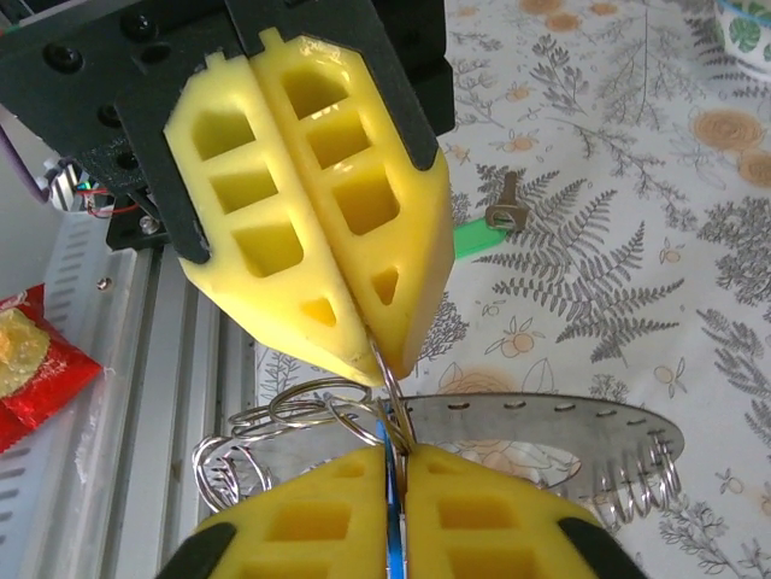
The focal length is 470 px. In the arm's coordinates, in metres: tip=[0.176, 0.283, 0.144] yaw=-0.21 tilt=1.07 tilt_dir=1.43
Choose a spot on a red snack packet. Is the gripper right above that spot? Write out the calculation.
Red snack packet: at (43, 370)
Going straight down, the gripper lands at: (435, 550)
Offset right in the image ≈ -0.207 m
Offset up in the image ≈ 0.091 m
Image right, in the arm's axes = (cos(yaw), sin(yaw)) = (cos(-0.21), sin(-0.21)) = (0.978, -0.208)
Image up, in the arm's axes = (-sin(yaw), cos(yaw)) = (0.208, 0.978)
Move = offset right × image right + offset up × image up = -0.207 × (0.978, -0.208) + 0.091 × (0.208, 0.978) = (-0.184, 0.132) m
New position = tip + move = (0.176, 0.283) + (-0.184, 0.132) = (-0.008, 0.415) m
Length of the move = √((-0.184)² + 0.132²) = 0.226 m
Lined up (within 0.02 m)? 0.226 ≥ 0.02, so no
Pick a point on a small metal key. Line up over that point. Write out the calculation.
Small metal key: at (507, 216)
Going straight down, the gripper lands at: (435, 550)
Offset right in the image ≈ 0.058 m
Offset up in the image ≈ 0.179 m
Image right, in the arm's axes = (cos(yaw), sin(yaw)) = (cos(-0.21), sin(-0.21)) = (0.978, -0.208)
Image up, in the arm's axes = (-sin(yaw), cos(yaw)) = (0.208, 0.978)
Move = offset right × image right + offset up × image up = 0.058 × (0.978, -0.208) + 0.179 × (0.208, 0.978) = (0.094, 0.163) m
New position = tip + move = (0.176, 0.283) + (0.094, 0.163) = (0.270, 0.446) m
Length of the move = √(0.094² + 0.163²) = 0.188 m
Lined up before moving (within 0.02 m)? 0.188 ≥ 0.02, so no
